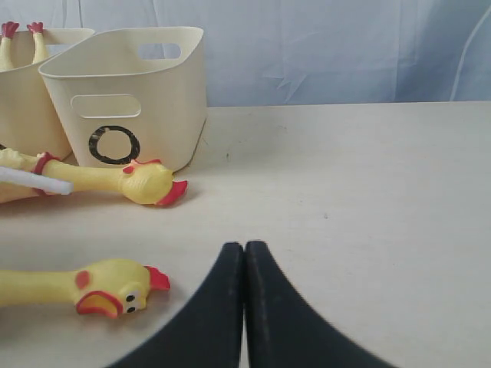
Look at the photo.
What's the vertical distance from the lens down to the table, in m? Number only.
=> 0.270
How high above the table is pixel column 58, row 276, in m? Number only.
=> 0.035
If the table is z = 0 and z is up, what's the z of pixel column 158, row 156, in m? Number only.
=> 0.036
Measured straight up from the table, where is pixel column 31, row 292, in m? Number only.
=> 0.036
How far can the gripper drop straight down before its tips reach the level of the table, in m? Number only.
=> 0.180
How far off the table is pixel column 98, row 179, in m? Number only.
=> 0.036
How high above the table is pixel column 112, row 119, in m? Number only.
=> 0.091
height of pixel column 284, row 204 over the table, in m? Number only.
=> 0.000
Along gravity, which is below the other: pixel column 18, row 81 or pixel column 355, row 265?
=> pixel column 355, row 265
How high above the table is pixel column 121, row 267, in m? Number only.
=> 0.037
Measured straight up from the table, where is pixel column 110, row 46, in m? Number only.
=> 0.123
